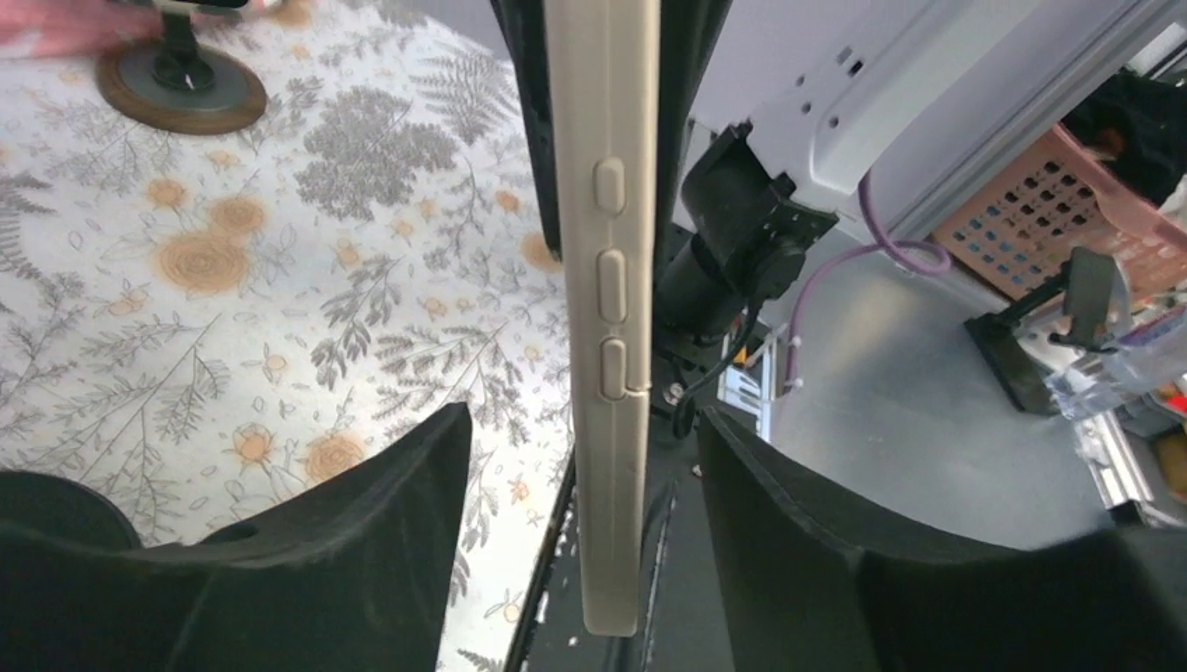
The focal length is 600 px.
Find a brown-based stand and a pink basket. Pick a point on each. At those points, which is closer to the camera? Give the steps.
Brown-based stand: pixel (175, 83), depth: about 38.4 cm
Pink basket: pixel (1053, 206), depth: about 65.5 cm
Comparison: 38.4 < 65.5
Answer: brown-based stand
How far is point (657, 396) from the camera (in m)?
0.399
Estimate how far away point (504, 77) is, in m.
0.573
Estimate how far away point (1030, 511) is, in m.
0.514
